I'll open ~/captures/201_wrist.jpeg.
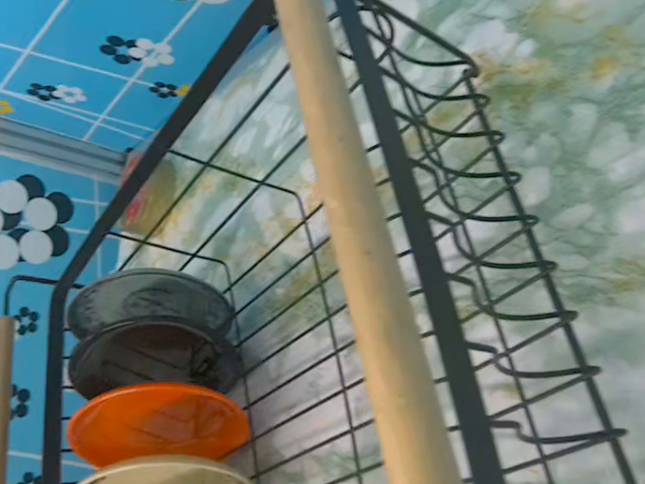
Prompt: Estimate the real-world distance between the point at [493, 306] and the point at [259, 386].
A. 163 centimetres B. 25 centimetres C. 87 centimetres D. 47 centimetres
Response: B

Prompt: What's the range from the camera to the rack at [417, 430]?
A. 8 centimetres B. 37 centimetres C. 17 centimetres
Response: C

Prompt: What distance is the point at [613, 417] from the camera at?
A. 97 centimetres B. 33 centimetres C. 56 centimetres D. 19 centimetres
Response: B

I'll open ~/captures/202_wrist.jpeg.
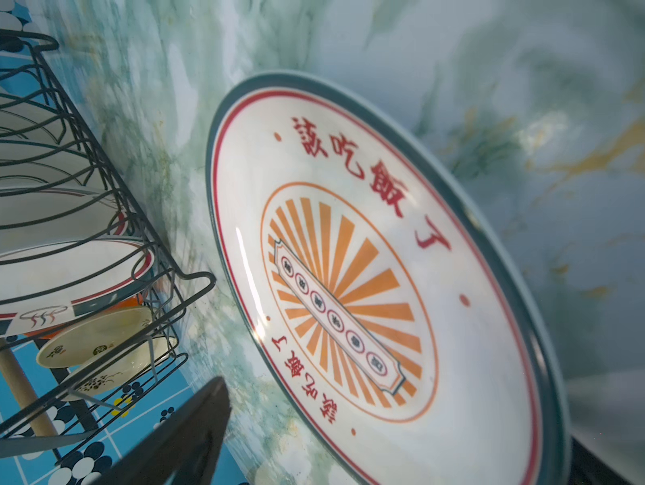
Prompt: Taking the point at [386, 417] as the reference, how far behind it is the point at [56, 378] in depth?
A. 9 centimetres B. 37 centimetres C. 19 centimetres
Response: B

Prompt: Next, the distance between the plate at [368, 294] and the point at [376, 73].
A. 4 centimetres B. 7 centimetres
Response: B

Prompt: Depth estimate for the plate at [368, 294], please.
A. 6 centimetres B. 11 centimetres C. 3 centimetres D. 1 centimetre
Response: B

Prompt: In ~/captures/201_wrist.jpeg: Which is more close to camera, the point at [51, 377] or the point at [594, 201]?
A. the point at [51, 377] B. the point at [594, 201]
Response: B

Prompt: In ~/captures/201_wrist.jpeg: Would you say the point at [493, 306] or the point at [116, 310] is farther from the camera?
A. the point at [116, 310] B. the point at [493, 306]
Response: A

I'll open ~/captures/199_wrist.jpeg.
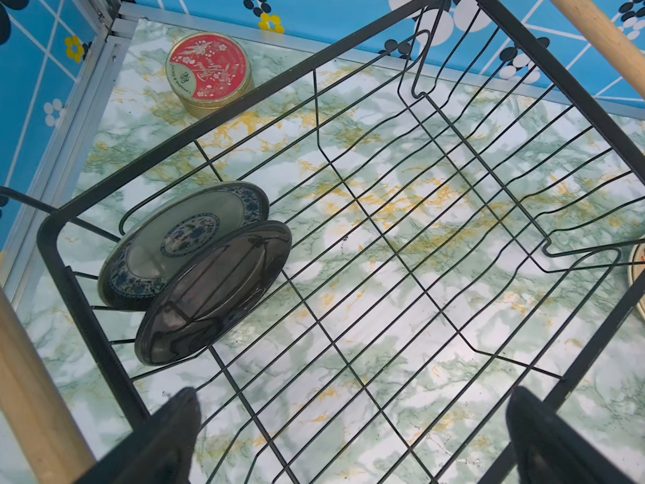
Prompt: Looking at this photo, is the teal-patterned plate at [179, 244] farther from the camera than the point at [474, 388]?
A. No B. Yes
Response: A

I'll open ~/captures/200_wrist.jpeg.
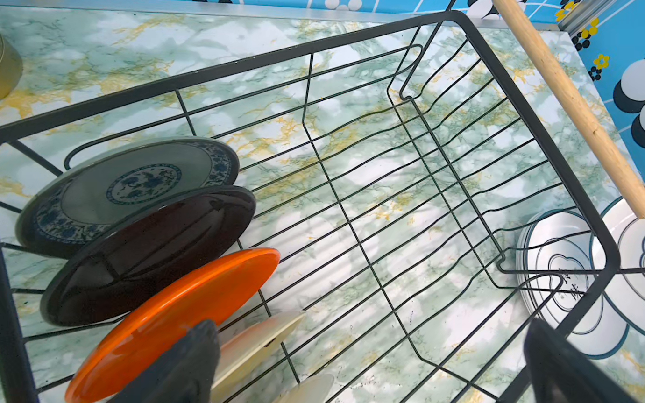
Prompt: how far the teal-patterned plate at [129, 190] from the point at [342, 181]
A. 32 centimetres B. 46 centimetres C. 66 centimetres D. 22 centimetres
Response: D

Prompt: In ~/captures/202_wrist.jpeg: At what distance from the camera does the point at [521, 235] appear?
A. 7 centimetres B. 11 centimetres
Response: A

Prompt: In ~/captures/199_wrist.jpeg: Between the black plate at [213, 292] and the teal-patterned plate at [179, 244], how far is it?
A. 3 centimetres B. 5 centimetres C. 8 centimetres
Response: B

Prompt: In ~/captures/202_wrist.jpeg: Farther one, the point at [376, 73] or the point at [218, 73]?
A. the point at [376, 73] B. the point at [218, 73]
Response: B

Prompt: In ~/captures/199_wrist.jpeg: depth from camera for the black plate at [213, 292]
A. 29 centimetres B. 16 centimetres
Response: A

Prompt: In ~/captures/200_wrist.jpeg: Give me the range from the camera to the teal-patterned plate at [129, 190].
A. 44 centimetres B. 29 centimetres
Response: B

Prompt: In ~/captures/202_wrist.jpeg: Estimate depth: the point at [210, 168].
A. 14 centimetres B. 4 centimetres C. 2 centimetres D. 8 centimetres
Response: A

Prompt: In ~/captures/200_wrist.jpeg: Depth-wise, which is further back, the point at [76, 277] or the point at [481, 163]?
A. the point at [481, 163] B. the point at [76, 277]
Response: A

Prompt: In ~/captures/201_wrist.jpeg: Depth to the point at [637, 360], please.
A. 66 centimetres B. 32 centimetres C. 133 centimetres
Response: B

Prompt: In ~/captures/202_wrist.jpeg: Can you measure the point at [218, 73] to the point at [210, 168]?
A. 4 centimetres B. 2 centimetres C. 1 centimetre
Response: A

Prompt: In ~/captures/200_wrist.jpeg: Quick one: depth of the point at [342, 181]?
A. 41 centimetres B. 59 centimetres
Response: A

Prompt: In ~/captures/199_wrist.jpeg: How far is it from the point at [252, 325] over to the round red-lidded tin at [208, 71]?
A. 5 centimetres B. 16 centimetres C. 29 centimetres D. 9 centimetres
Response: C

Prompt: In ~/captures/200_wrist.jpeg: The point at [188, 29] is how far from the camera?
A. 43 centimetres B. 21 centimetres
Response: A

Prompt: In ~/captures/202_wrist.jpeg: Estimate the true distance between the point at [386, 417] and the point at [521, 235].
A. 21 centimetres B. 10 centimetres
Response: B

